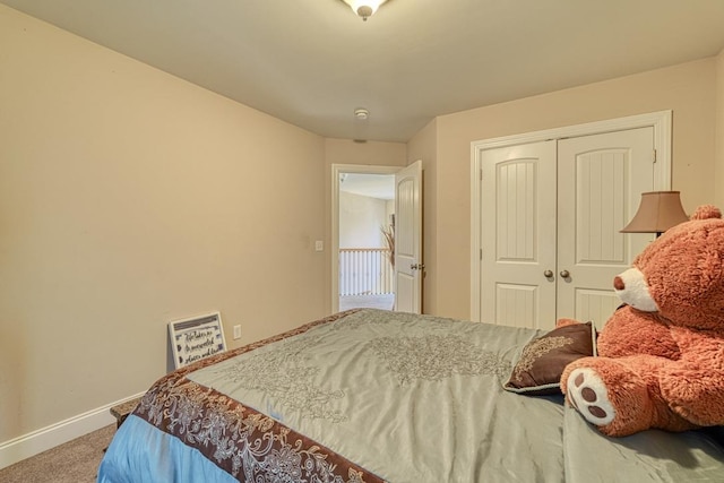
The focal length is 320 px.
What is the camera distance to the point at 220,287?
107 inches

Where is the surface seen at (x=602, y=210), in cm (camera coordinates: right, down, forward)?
(184, -23, 244)

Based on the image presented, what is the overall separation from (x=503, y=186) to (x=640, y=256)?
2015mm

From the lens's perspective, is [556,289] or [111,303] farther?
[556,289]

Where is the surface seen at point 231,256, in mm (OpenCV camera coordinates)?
(-1154, 130, 2814)

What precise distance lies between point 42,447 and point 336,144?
3.46m

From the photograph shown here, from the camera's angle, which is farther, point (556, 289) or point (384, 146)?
point (384, 146)

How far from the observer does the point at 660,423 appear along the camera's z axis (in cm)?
76

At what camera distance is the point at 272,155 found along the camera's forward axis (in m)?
3.20

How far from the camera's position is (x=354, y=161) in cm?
390

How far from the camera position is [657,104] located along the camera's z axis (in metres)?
2.25

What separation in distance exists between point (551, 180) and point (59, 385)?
3650 millimetres

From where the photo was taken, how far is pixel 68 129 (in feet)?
6.10

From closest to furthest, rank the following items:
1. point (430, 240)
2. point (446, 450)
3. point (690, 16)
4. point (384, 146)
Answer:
1. point (446, 450)
2. point (690, 16)
3. point (430, 240)
4. point (384, 146)

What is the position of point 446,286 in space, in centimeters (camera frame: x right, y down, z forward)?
(82, 44, 308)

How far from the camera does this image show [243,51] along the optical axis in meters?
2.02

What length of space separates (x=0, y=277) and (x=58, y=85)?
1.10 m

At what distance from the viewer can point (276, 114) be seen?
10.3 feet

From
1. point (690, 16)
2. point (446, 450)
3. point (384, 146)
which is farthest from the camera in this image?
point (384, 146)

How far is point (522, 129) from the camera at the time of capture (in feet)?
8.98

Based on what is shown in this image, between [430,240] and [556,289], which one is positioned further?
[430,240]

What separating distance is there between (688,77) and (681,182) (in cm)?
71

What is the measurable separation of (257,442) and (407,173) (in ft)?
10.1
